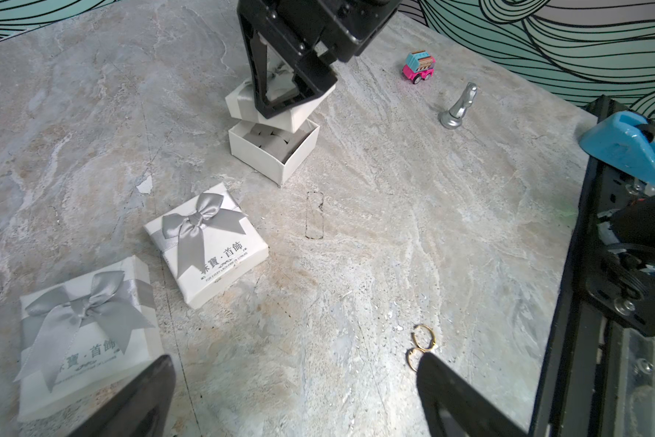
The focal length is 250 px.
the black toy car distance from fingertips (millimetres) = Not in frame
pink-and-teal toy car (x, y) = (419, 67)
